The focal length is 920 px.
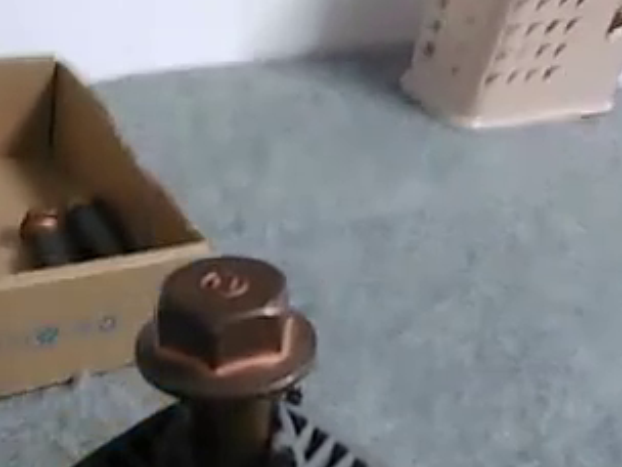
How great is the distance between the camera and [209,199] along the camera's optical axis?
0.447 meters

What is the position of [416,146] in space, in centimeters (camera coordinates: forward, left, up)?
(54.0, -6.0, 5.0)

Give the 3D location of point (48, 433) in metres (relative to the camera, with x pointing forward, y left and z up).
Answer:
(0.304, 0.089, -0.067)

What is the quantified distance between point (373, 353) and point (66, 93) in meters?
0.185

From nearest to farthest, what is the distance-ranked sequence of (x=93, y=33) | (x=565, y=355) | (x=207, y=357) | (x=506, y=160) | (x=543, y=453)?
(x=207, y=357) → (x=543, y=453) → (x=565, y=355) → (x=93, y=33) → (x=506, y=160)

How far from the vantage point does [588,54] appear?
0.577 metres

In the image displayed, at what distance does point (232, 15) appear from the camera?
0.545 metres

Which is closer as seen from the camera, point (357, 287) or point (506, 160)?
point (357, 287)

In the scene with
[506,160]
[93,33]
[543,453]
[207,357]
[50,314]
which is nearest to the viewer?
[207,357]

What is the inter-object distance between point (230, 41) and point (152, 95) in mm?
67

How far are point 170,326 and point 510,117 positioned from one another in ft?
1.613

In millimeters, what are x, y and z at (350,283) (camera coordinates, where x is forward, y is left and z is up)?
(417, -18, -23)

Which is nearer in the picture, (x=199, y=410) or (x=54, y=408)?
(x=199, y=410)

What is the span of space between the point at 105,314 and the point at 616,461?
204 millimetres

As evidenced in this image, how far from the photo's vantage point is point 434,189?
19.88 inches

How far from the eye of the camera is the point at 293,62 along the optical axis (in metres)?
0.597

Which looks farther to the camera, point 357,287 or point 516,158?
point 516,158

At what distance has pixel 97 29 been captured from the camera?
19.57 inches

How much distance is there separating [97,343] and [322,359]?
0.310 feet

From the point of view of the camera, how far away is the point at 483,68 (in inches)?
21.25

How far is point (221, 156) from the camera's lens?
48.2 centimetres

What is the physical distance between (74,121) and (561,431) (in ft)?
0.818

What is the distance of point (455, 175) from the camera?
1.718 ft
